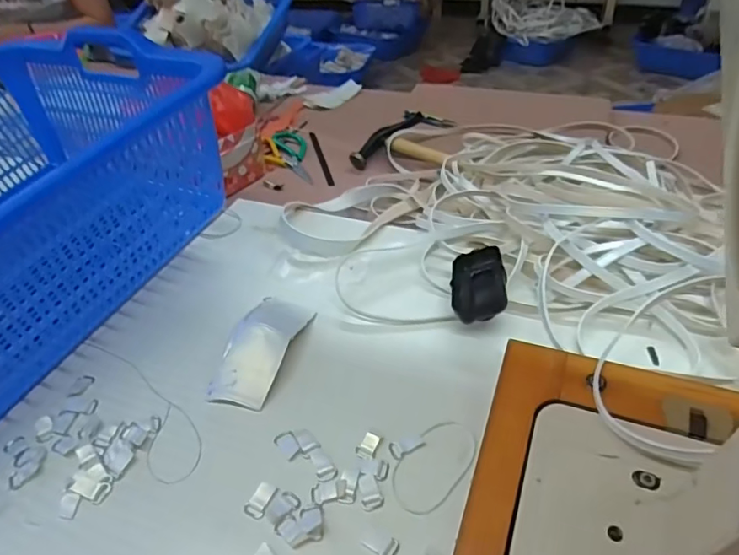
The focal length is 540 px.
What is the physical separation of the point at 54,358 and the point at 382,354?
0.973 ft

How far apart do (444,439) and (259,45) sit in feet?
4.02

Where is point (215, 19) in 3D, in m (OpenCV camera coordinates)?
(-0.369, -0.615, 1.286)

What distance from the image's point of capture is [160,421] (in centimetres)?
46.5

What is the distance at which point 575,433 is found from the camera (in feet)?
1.34

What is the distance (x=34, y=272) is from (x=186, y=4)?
3.652ft

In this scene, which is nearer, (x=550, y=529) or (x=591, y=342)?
(x=550, y=529)

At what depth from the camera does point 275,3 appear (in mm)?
1415

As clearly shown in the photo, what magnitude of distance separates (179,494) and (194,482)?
0.044 ft

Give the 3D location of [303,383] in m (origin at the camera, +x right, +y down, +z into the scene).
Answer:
(-0.059, 0.095, 0.484)

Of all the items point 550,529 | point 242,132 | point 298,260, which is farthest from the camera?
point 242,132

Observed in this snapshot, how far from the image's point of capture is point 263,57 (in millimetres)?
1465

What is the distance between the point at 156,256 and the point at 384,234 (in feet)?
0.85

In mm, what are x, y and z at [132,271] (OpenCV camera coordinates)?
(-232, -6, 527)

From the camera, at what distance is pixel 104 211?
1.539 feet

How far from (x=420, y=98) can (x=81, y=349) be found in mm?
789

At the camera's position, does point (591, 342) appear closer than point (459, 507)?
No

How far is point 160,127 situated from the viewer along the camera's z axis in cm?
48.8

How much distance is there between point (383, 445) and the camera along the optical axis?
0.43m

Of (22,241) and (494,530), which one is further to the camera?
(22,241)

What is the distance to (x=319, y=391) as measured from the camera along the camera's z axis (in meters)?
0.48

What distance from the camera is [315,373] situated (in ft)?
1.62

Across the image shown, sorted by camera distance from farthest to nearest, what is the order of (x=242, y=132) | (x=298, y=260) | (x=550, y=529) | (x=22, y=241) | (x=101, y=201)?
(x=242, y=132) > (x=298, y=260) > (x=101, y=201) > (x=22, y=241) > (x=550, y=529)
